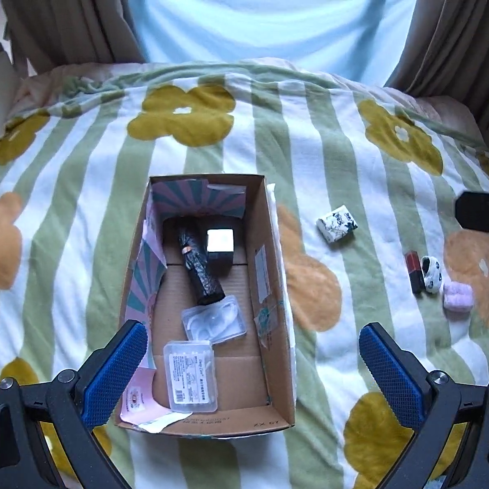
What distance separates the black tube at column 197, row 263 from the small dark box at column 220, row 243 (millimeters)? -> 46 mm.
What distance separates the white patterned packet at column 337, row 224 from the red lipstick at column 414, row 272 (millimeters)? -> 185 mm.
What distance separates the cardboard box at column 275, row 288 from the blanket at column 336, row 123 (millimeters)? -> 509 mm.
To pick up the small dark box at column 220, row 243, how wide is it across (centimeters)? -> 3.9 cm.
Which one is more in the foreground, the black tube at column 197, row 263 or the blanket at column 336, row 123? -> The black tube.
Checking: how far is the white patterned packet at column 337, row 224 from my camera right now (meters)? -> 0.438 m.
